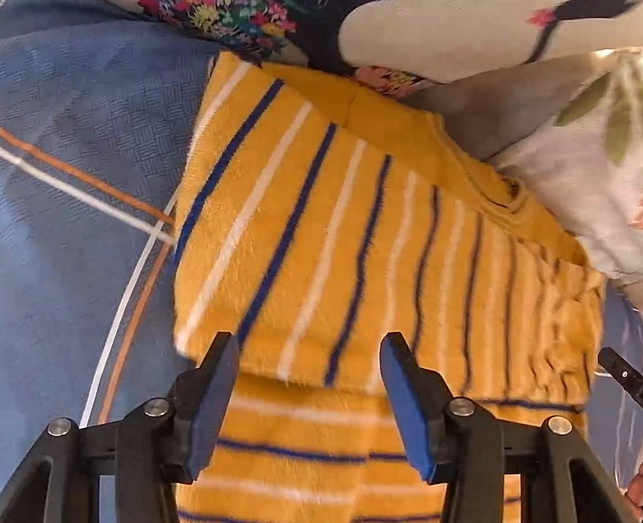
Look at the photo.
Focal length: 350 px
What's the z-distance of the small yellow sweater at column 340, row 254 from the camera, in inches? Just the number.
6.5
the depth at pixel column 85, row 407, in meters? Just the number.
0.111
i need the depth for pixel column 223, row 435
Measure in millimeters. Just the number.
133
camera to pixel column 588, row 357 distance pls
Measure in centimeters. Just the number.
26.5
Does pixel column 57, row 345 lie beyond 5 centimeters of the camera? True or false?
true
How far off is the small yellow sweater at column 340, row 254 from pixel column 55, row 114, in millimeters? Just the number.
172
